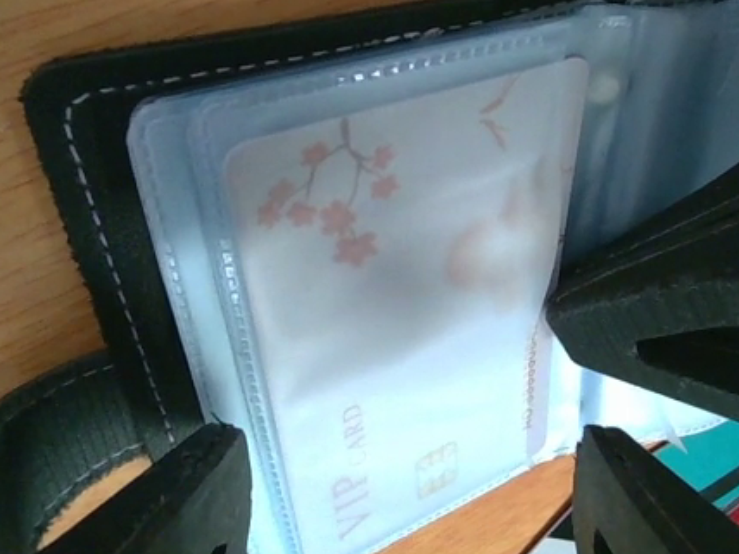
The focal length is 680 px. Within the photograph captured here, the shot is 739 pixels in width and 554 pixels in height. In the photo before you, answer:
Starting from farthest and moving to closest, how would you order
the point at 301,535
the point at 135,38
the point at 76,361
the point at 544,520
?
the point at 544,520
the point at 301,535
the point at 76,361
the point at 135,38

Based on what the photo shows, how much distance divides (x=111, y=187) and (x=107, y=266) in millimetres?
11

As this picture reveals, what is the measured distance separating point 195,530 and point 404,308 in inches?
1.59

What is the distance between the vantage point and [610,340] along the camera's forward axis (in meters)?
0.110

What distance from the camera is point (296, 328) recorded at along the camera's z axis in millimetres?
95

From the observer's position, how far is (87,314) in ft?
0.310

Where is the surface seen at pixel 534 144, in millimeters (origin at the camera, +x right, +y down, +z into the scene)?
(24, -19, 95)

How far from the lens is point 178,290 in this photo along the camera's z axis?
88mm

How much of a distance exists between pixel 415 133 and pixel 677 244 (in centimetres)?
4.2

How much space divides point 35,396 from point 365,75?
6.2cm

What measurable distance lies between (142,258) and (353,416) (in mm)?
42

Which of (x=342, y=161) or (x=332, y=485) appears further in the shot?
(x=332, y=485)

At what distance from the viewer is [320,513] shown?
11.9 cm

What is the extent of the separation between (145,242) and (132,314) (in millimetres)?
11

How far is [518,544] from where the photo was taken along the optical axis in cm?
17.8

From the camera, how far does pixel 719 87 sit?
0.312 ft

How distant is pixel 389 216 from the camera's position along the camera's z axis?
0.300ft

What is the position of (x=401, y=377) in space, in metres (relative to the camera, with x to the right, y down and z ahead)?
(0.005, 0.016, 0.109)

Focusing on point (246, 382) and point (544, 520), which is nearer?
point (246, 382)

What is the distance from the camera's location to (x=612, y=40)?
9.1 cm

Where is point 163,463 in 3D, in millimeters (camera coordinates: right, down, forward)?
(-24, 22, 82)

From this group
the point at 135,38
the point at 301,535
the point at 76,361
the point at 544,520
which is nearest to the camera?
the point at 135,38

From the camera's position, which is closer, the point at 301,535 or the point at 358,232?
the point at 358,232
